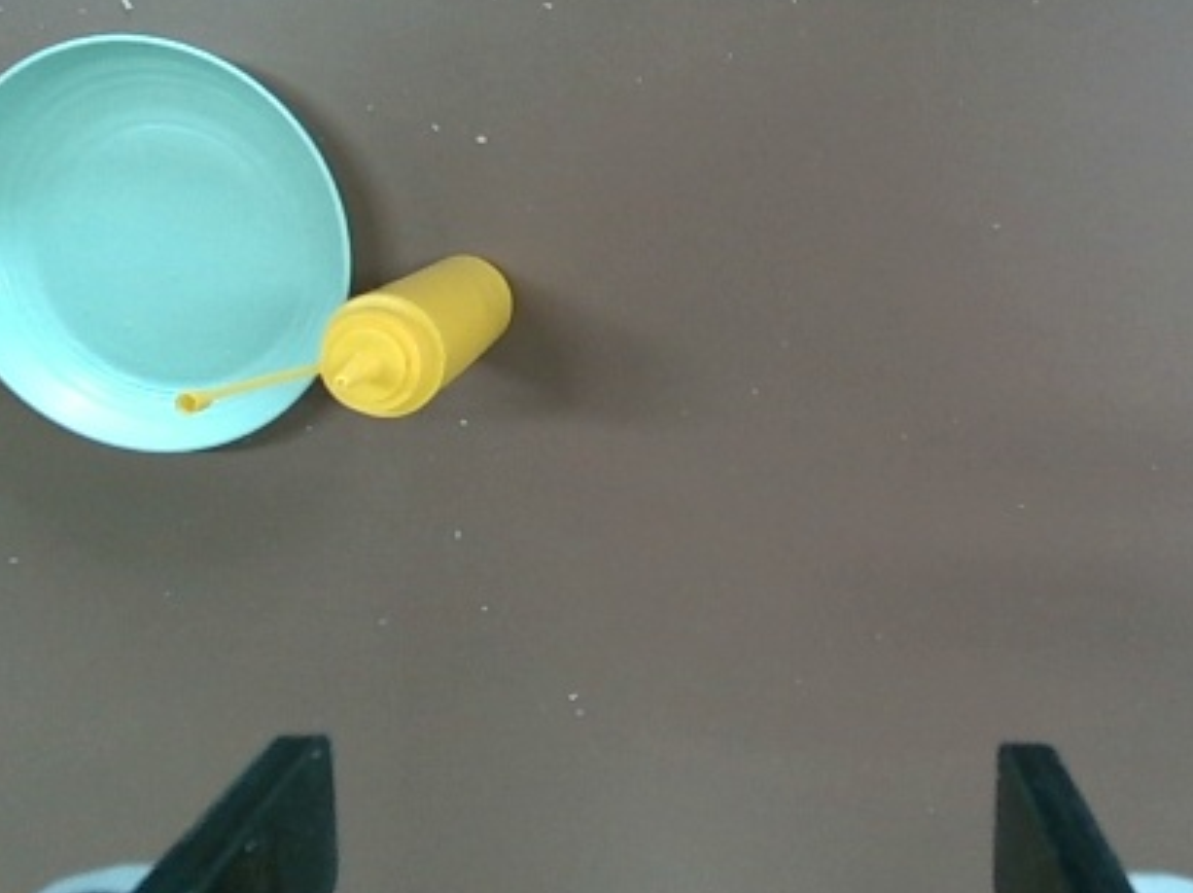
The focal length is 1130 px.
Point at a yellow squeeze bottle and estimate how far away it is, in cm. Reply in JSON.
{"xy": [398, 345], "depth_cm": 42.4}
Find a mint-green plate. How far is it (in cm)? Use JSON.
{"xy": [138, 208], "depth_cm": 55.0}
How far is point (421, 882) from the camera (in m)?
0.63
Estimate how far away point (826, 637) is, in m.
0.60
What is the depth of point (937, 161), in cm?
54.6
